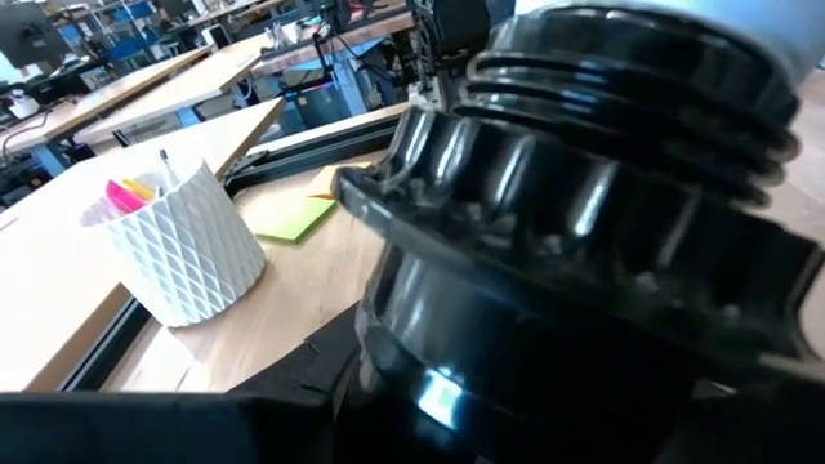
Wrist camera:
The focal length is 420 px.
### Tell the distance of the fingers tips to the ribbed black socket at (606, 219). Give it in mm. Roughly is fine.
58 millimeters.

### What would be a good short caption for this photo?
Black ribbed fitting above a workshop desk

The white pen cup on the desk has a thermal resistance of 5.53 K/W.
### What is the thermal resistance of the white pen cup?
5.53 K/W

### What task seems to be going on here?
Possibly handling a black ribbed part

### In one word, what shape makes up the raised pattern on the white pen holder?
Diamond

